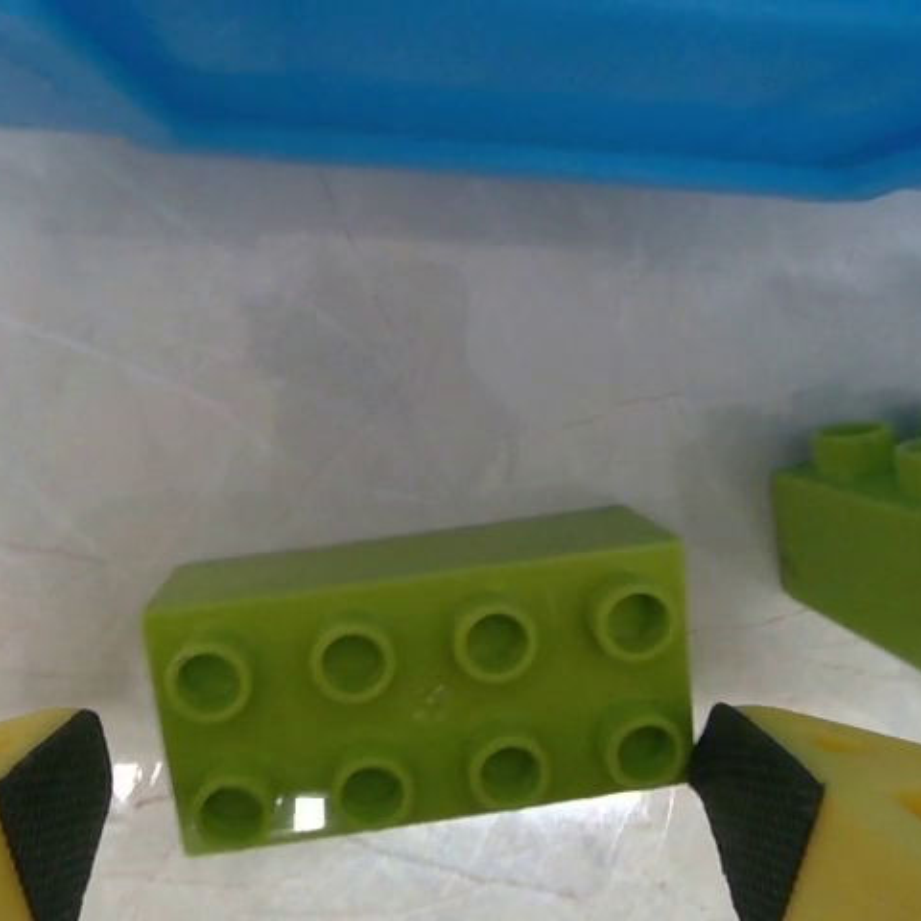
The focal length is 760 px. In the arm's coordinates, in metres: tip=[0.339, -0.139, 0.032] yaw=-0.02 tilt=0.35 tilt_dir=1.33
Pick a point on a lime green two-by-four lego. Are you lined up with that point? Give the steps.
Lime green two-by-four lego: at (419, 672)
Spot straight below the gripper: (403, 748)
Gap right in the picture ≈ 0.002 m
Gap up in the picture ≈ 0.011 m
Picture right, in the arm's axes = (cos(yaw), sin(yaw)) = (cos(-0.02), sin(-0.02)) = (1.000, -0.020)
Picture up, in the arm's axes = (-sin(yaw), cos(yaw)) = (0.020, 1.000)
Move = gap right * picture right + gap up * picture up = 0.002 * (1.000, -0.020) + 0.011 * (0.020, 1.000) = (0.002, 0.011) m
Target = tip + move = (0.339, -0.139) + (0.002, 0.011) = (0.341, -0.128) m
Distance to move = sqrt(0.002^2 + 0.011^2) = 0.011 m
Lined up (within 0.02 m)? 0.011 < 0.02, so yes
